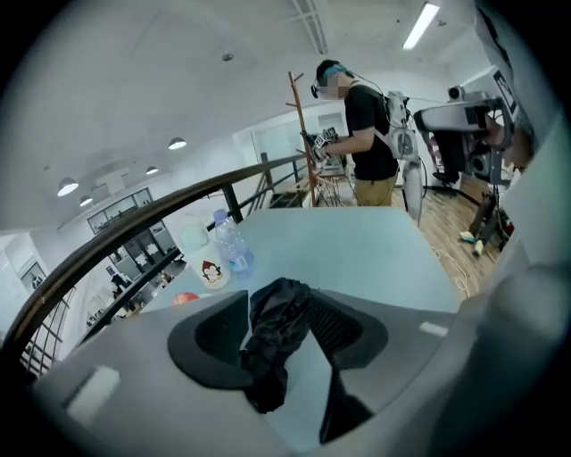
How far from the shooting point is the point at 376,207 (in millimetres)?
592

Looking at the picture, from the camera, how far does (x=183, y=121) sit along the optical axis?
3.168 metres

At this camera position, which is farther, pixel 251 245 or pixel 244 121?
pixel 244 121

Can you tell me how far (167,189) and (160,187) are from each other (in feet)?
1.168

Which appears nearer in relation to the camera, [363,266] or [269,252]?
[363,266]

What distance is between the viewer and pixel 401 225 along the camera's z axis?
431mm

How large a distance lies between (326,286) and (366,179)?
0.847 metres

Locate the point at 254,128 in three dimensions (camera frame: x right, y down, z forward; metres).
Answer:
(-1.026, -3.609, 4.292)

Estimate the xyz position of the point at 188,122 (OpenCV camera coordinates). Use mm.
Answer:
(-3120, -3462, 3271)

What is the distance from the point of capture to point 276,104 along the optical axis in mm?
3150

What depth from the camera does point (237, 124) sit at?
12.143 ft

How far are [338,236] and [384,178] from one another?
66.1cm

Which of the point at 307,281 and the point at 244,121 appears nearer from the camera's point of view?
the point at 307,281

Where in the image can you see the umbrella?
[274, 332]

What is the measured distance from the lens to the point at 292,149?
4822mm

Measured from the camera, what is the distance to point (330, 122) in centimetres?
417.8

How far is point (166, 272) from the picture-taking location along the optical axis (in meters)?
3.700

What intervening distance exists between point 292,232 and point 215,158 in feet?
17.957
